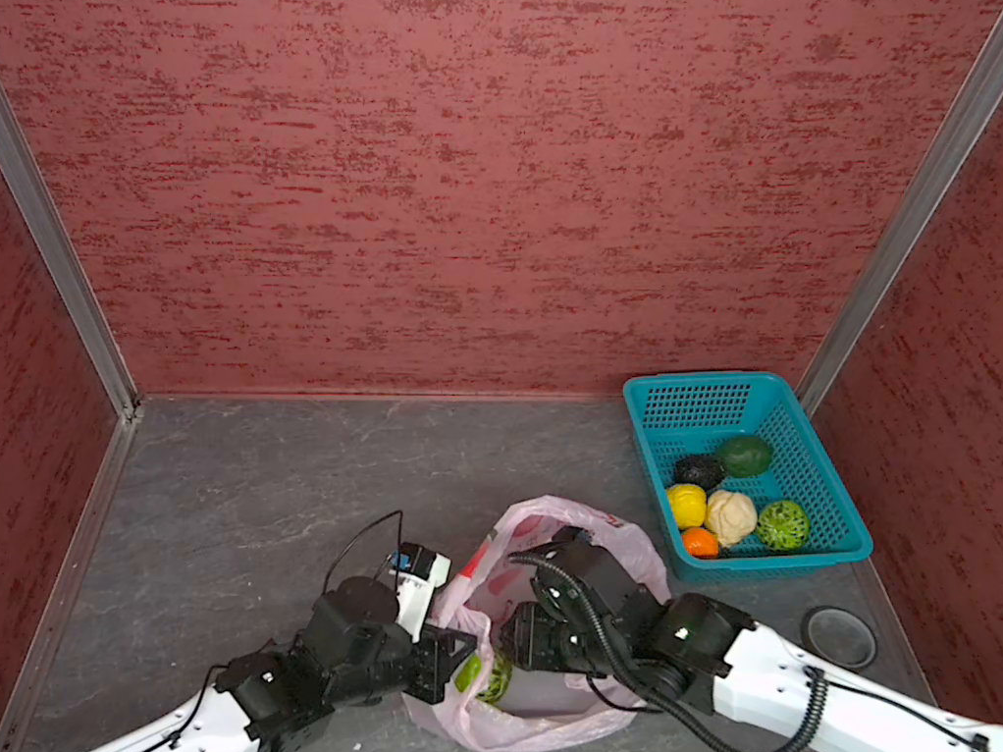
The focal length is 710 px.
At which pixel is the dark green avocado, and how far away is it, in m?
(745, 455), 1.095 m
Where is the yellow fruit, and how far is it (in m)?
(690, 504), 1.028 m
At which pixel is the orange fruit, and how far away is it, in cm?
(698, 540), 99.2 cm
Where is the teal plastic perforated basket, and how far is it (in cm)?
(741, 474), 111.4 cm
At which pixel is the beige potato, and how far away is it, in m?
(732, 515), 1.017 m
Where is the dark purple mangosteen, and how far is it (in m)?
(696, 469), 1.083 m
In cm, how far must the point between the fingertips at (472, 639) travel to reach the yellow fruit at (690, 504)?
43.8
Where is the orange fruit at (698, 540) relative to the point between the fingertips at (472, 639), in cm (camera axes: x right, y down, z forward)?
32.7, -8.5, 22.0
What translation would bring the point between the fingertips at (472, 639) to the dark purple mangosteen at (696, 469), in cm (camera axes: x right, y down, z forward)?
35.7, -18.3, 31.1
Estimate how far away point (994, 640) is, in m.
0.858
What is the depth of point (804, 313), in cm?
114.4
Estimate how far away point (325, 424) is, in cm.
121.0
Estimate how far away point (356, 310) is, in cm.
112.4
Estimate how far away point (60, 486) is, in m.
1.074
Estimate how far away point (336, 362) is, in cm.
121.6
